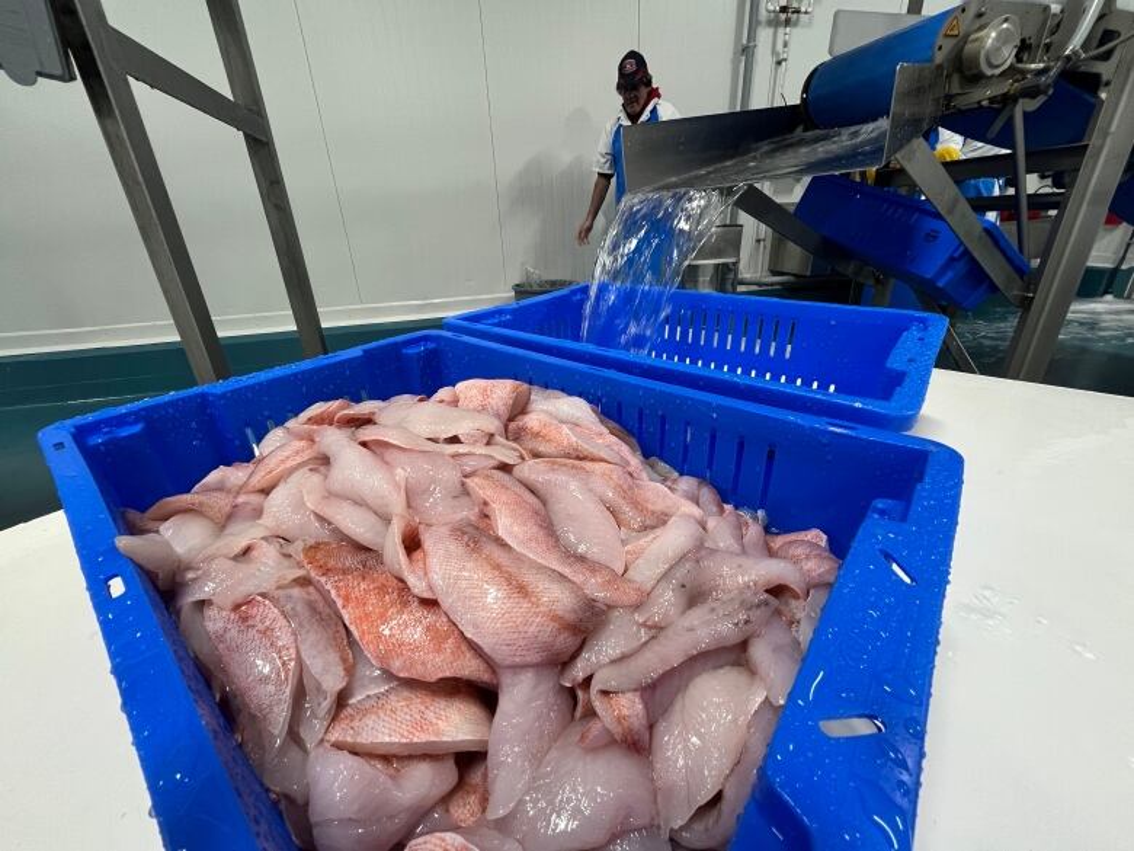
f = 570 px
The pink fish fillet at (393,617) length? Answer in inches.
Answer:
7.8 in
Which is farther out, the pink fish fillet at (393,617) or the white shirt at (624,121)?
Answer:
the white shirt
